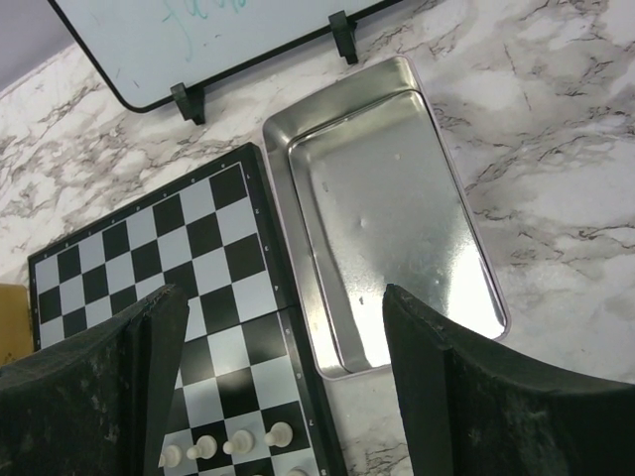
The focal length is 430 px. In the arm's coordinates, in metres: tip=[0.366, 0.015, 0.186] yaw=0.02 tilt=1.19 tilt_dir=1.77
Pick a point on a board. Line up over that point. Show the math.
Board: pixel (189, 238)
Going straight down, the gripper lands at: (393, 327)
Offset right in the image ≈ -0.162 m
Offset up in the image ≈ 0.078 m
Image right, in the arm's axes = (cos(yaw), sin(yaw)) = (cos(0.02), sin(0.02)) = (1.000, 0.020)
Image up, in the arm's axes = (-sin(yaw), cos(yaw)) = (-0.020, 1.000)
Move = offset right × image right + offset up × image up = -0.162 × (1.000, 0.020) + 0.078 × (-0.020, 1.000) = (-0.164, 0.075) m
Goal = tip + move = (0.366, 0.015) + (-0.164, 0.075) = (0.202, 0.090) m
Length of the move = √((-0.164)² + 0.075²) = 0.180 m
Lined up before the move (within 0.02 m)? 0.180 ≥ 0.02, so no
